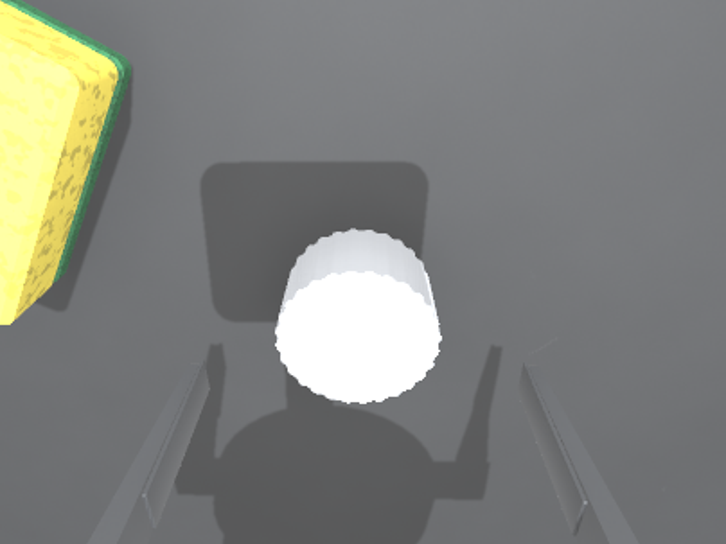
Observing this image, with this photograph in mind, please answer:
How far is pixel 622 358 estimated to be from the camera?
0.154 m

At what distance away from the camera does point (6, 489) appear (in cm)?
18.8

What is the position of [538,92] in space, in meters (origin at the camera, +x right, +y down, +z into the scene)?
(0.041, -0.042, 0.114)

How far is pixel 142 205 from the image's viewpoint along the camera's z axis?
12.8 cm

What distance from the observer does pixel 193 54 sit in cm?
10.9

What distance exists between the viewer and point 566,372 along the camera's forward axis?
0.157 metres

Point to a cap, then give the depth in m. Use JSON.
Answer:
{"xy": [358, 318], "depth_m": 0.119}

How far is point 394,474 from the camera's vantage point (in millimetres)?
182

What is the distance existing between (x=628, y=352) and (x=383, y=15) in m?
0.121

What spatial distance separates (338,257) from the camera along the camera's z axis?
0.119 meters

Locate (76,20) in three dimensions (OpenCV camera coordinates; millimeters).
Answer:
(-65, -57, 105)

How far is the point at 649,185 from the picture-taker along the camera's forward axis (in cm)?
12.5

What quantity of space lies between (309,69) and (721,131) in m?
0.100

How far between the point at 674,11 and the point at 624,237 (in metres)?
0.055
